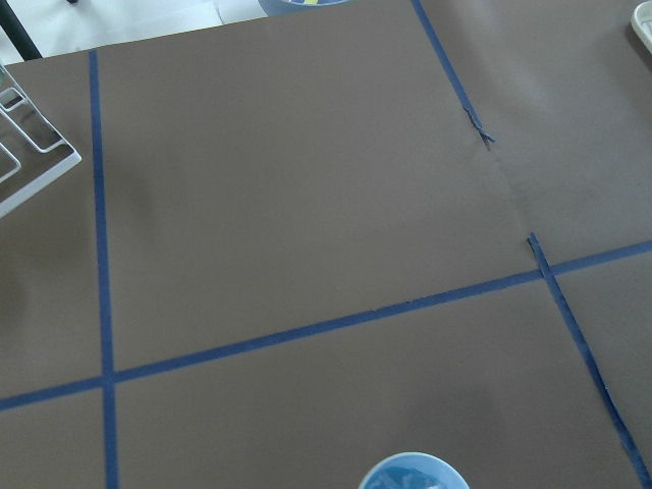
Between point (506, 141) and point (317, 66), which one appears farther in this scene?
point (317, 66)

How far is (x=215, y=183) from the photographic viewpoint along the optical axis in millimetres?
483

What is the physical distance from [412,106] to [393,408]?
1.054 ft

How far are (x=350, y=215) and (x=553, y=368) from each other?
8.91 inches

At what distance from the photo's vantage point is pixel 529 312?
42.6 cm

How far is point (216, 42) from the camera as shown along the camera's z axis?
0.565m

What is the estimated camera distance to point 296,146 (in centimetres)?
50.3

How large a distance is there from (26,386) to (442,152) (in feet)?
1.462

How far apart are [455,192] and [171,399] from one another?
0.329m

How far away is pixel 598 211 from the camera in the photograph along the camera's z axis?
18.51 inches

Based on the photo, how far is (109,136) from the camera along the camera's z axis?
1.664ft

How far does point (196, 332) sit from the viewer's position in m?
0.418

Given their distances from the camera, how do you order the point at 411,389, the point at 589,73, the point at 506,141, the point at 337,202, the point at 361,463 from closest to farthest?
the point at 361,463 → the point at 411,389 → the point at 337,202 → the point at 506,141 → the point at 589,73

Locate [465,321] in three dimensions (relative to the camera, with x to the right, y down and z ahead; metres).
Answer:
(0.124, 0.066, 0.423)

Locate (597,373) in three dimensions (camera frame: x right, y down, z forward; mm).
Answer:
(231, 108, 403)

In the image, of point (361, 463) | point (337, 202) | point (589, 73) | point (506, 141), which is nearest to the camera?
point (361, 463)

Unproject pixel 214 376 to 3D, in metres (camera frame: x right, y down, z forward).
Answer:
(-0.095, 0.110, 0.402)

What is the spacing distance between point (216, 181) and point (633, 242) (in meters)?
0.414

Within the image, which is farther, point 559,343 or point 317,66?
point 317,66

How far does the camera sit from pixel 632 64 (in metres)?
0.553

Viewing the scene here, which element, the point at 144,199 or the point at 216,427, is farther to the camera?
the point at 144,199

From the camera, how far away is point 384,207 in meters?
0.472

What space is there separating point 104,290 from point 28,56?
40.8 centimetres
